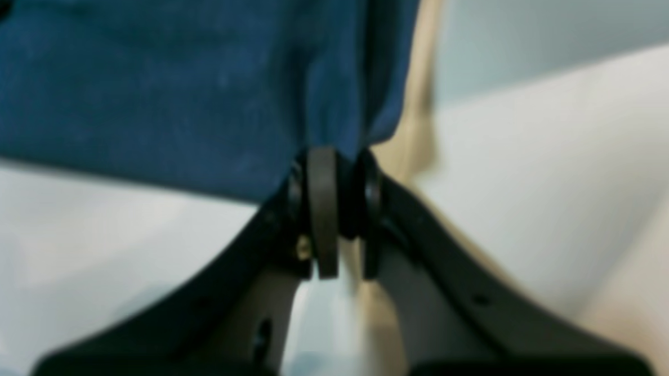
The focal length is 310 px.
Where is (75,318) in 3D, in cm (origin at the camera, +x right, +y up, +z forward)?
(-10.2, -5.1, 12.3)

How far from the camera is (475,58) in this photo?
0.119 m

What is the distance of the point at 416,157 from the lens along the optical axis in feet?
0.400

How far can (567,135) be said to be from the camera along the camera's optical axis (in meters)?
0.123

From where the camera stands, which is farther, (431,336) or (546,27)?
(546,27)

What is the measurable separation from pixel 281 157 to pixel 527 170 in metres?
0.100

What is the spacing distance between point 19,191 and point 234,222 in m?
0.081

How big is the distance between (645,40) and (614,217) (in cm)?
7.3

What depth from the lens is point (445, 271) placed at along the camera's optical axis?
6.3 centimetres

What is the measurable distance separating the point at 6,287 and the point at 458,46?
0.198 metres

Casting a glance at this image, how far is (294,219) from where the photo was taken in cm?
8.6

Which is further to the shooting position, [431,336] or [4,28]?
[4,28]

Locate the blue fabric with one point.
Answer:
[152, 86]

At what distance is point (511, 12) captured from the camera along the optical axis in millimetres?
117

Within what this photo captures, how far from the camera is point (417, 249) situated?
0.233 feet

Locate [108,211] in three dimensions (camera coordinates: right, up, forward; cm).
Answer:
(-8.6, -0.9, 12.0)

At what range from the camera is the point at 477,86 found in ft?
0.393
